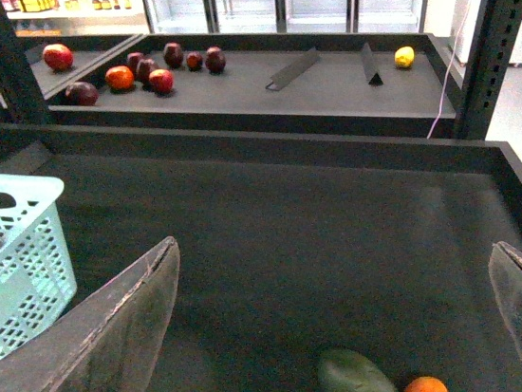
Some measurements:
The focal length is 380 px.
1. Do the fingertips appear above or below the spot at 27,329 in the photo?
above
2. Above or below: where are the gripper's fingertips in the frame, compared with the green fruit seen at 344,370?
above
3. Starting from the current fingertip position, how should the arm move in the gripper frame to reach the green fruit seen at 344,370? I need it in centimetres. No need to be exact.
4 centimetres right / 35 centimetres down / 18 centimetres forward
